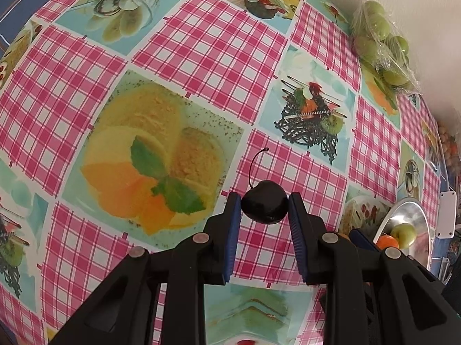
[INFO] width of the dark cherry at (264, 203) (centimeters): 2.6
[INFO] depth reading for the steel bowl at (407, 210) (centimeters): 24.9
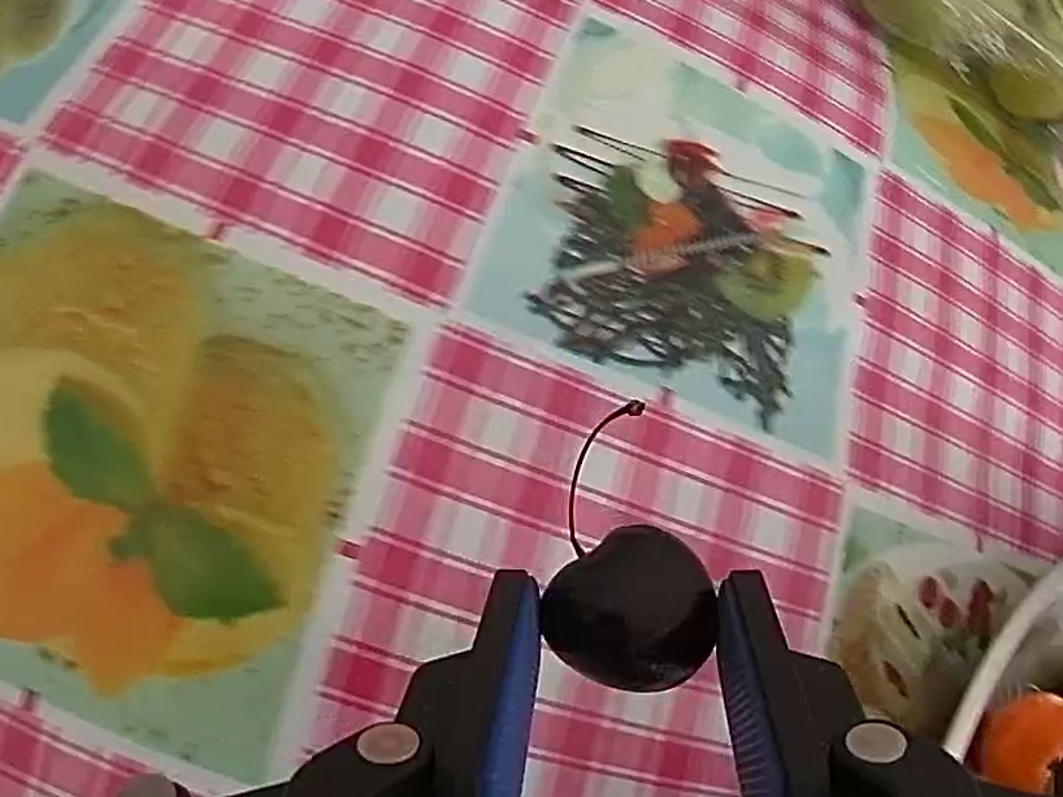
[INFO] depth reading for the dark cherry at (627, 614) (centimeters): 11.9
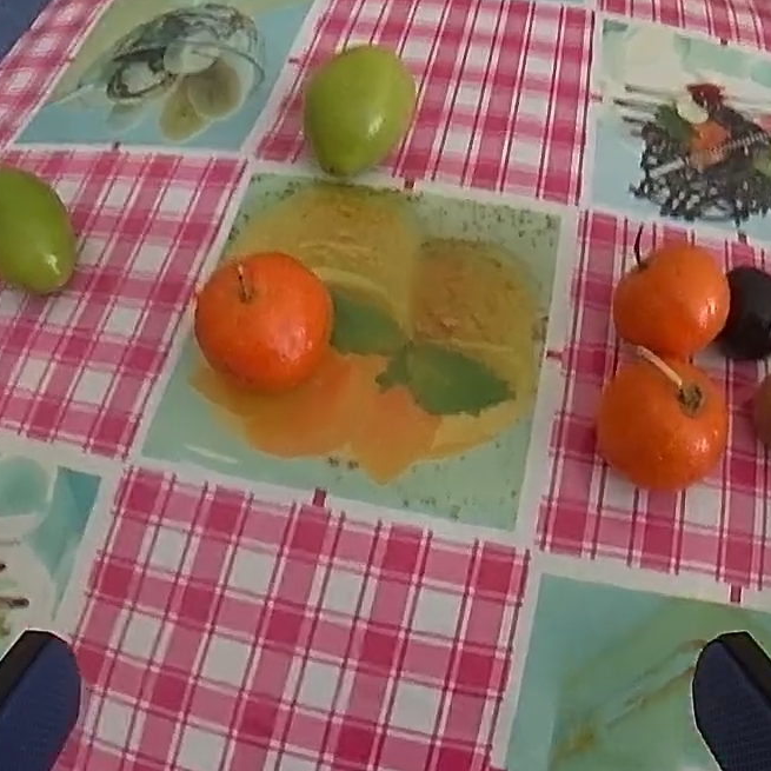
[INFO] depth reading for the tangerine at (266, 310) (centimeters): 19.5
